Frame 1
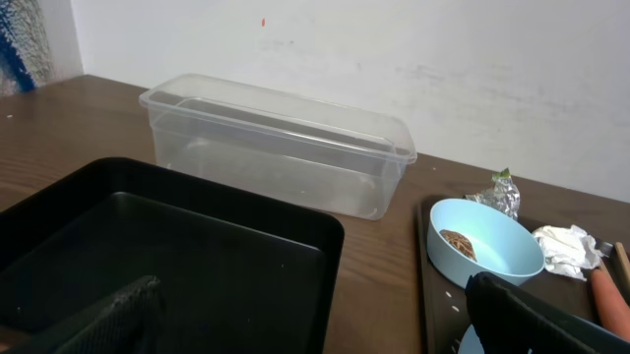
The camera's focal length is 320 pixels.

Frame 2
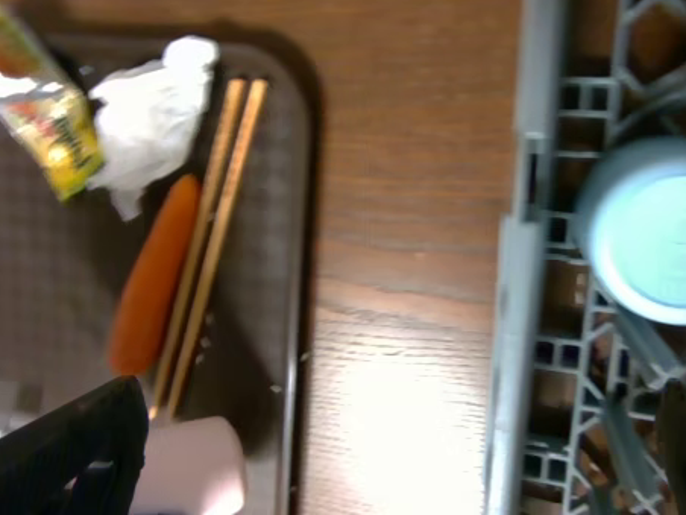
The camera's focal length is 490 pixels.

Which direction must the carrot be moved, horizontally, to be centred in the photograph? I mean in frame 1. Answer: left
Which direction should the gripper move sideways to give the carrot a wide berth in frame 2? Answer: right
